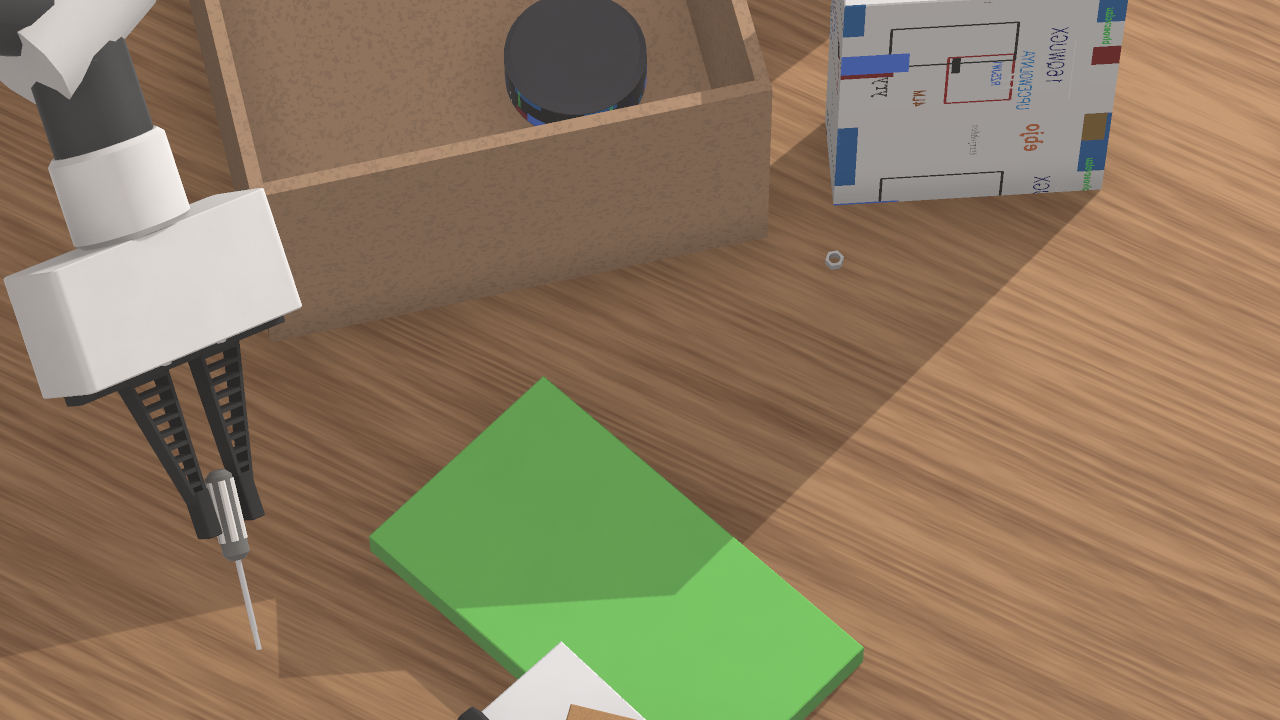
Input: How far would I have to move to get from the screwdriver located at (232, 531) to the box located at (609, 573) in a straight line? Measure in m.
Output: 0.42
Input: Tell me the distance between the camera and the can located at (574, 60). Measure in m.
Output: 3.32
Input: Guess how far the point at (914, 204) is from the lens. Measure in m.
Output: 3.32
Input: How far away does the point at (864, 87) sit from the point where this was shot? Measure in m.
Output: 3.20
